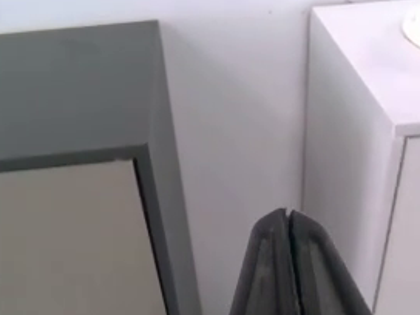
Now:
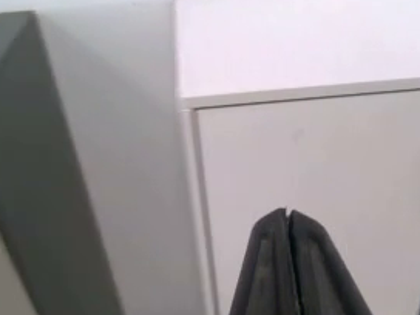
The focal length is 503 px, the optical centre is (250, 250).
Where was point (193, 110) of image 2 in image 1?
[405, 138]
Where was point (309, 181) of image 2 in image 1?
out of view
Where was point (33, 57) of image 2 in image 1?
[161, 71]
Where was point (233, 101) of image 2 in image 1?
out of view
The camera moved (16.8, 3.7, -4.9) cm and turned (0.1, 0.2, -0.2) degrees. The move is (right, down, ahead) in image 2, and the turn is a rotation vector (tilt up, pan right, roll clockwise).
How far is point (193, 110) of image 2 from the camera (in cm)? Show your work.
In image 1: (405, 138)
Lens distortion: small
Corrected for the turn = (405, 138) rotated by (-0.1, -0.2, 0.2) degrees = (403, 140)
Disparity in x = 403 - 193 = 210 px
Pixels from centre = 403 - 250 = 153 px
Depth = (focal length · move right - pixels from centre · move ahead) / disparity = (503 · 16.8 - 153 · (-4.9)) / 210 = (8450.4 - (-749.7)) / 210 = 9200.1 / 210 = 43.8 cm
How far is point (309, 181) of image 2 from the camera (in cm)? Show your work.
In image 1: out of view, so can't triangulate
Depth by eye ≈ 50.2 cm
